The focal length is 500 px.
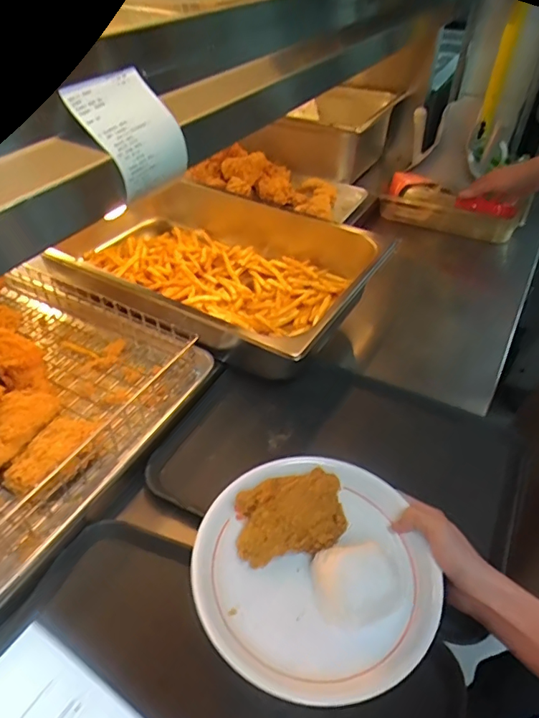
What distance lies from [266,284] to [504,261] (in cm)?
56.9

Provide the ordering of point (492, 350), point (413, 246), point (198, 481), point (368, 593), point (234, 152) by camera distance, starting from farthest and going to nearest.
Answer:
point (492, 350), point (413, 246), point (234, 152), point (198, 481), point (368, 593)

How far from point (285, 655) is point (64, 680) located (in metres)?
0.221

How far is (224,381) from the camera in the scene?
2.241 feet

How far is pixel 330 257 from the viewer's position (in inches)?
33.76

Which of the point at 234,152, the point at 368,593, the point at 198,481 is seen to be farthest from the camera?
the point at 234,152

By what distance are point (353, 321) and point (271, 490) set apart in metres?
1.178

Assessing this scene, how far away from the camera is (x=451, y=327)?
137.6 cm

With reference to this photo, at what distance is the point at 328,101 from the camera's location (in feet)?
3.766

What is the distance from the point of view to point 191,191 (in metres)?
0.898

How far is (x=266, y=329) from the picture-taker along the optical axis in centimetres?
72.0

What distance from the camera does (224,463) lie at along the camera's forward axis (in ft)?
2.103

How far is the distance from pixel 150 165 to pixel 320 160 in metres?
0.706

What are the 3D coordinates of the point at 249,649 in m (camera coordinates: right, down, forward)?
(-0.016, 0.243, 0.416)

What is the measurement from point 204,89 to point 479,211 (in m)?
0.586

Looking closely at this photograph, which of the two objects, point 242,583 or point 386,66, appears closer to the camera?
point 242,583

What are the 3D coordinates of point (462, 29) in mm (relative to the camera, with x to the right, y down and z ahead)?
(353, -602, 910)

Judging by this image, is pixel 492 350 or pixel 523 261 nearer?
pixel 523 261

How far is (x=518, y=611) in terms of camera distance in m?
0.422

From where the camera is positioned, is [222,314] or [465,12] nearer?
[222,314]

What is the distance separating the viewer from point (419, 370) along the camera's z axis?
161.1cm

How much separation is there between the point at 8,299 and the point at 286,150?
2.001ft

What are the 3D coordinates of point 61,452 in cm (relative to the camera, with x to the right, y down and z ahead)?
(-22.1, 10.0, 53.1)
